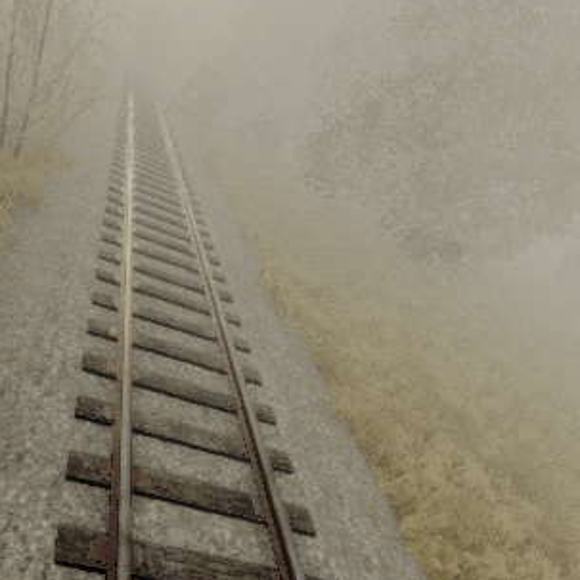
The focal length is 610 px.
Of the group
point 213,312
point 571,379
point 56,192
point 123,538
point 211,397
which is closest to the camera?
point 123,538

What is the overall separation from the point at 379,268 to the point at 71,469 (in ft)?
57.6

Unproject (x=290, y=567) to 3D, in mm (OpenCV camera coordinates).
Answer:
(5, 2376, 4941)

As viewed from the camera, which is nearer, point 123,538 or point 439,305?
point 123,538

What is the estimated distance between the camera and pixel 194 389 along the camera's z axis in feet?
24.3

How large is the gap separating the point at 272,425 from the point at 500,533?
371 centimetres

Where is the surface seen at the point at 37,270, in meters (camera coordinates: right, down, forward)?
(-3.87, -0.27, 9.14)

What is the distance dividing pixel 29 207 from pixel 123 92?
85.3ft

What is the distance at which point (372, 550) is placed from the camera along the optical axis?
20.7 feet

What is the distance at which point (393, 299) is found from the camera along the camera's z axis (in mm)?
18885

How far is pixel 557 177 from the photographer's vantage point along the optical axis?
2288 cm

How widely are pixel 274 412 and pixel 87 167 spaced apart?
11.3 metres

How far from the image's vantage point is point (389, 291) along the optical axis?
19438 millimetres

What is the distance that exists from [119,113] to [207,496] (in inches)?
971

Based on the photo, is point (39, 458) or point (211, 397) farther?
point (211, 397)

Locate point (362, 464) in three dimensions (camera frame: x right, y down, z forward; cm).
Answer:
(96, 236, 809)

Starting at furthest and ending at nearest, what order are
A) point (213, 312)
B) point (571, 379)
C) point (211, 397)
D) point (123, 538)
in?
1. point (571, 379)
2. point (213, 312)
3. point (211, 397)
4. point (123, 538)

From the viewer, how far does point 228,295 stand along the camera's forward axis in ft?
37.2

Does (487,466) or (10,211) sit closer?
(487,466)

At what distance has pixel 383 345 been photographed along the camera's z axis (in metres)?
13.9
